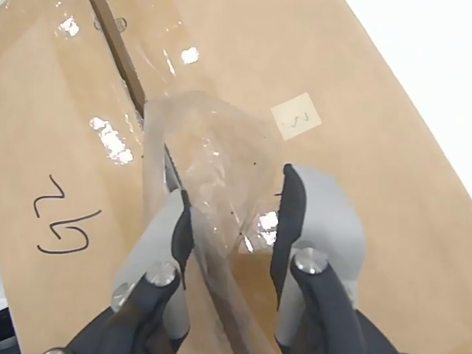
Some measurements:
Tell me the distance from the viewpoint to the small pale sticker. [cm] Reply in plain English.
Along the camera's viewing axis, the small pale sticker is 15 cm out.

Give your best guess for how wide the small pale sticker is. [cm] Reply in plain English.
The real width of the small pale sticker is roughly 2 cm.

